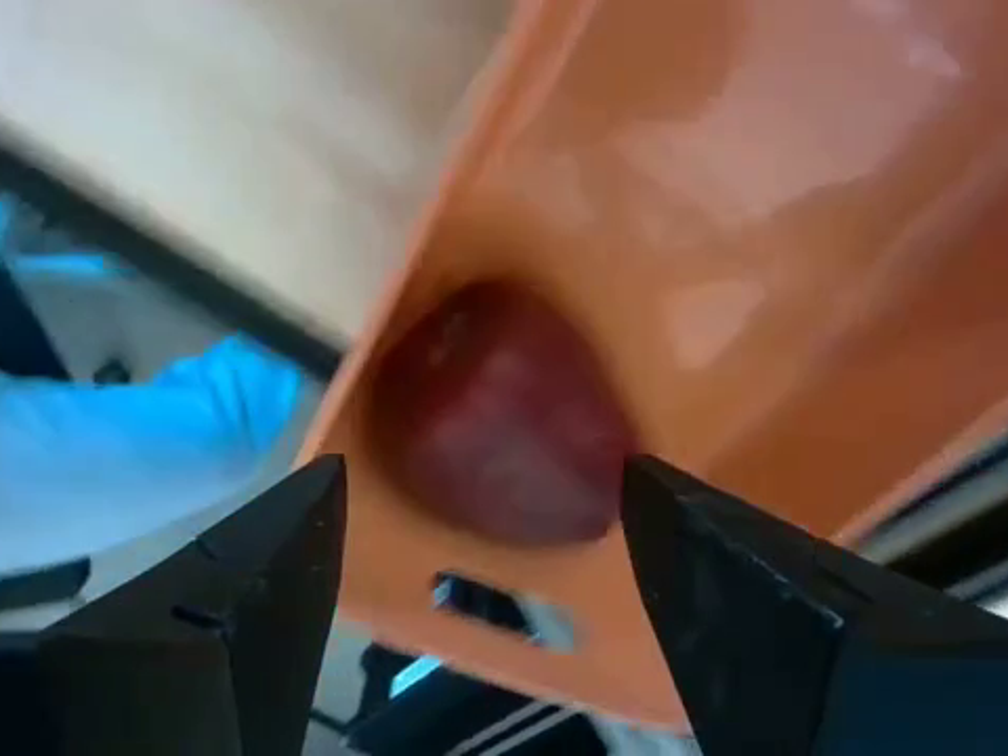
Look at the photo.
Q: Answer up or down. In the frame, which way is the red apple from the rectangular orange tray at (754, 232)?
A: down
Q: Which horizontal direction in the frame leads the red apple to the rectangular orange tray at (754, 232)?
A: right
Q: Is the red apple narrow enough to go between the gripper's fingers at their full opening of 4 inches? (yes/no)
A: yes
